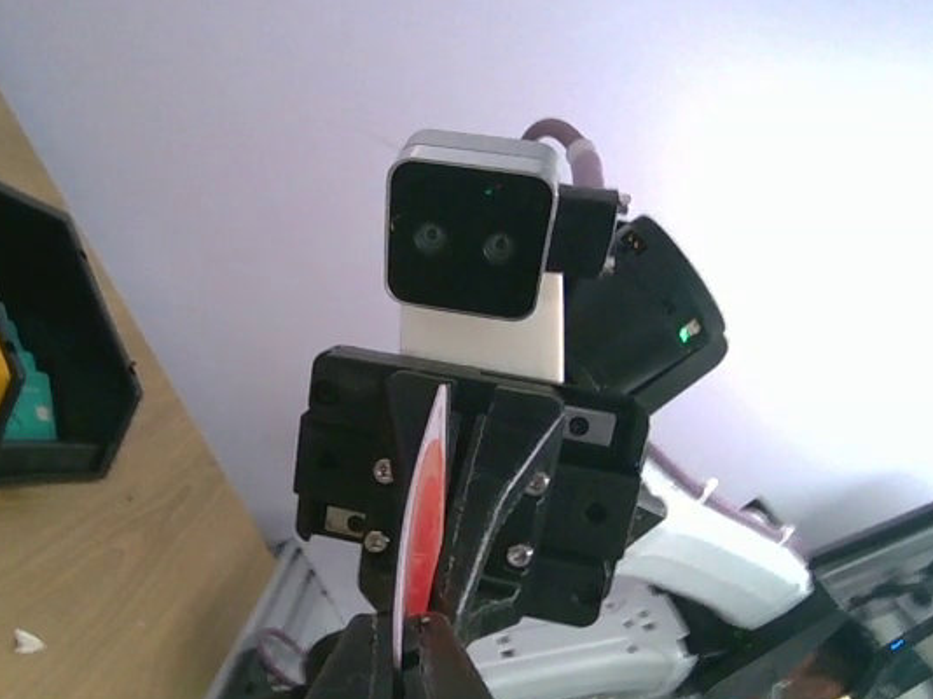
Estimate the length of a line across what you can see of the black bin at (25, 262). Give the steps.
Physical size: about 18.1 cm
Edges: (19, 193), (61, 480)
Apparent size = sqrt((61 - 19)^2 + (480 - 193)^2) = 290 px
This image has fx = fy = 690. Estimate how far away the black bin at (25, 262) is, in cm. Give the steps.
Depth = focal length * physical size / apparent size = 690 * 18.1 / 290 = 43.1 cm
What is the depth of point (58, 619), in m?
0.403
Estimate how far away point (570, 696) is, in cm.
44.3
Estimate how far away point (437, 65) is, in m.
0.640
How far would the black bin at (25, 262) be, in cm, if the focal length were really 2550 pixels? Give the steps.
Depth = focal length * physical size / apparent size = 2550 * 18.1 / 290 = 159.2 cm
